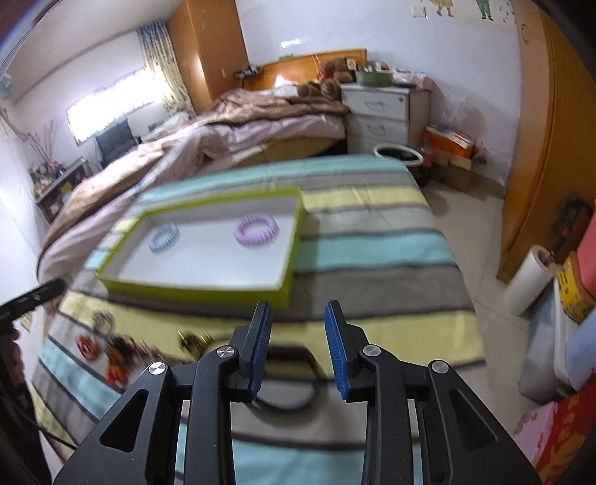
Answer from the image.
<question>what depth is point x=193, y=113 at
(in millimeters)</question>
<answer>2283 mm</answer>
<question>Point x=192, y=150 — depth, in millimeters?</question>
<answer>737 mm</answer>
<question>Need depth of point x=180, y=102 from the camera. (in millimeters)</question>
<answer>2144 mm</answer>
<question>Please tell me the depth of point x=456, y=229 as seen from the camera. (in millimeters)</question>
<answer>909 mm</answer>
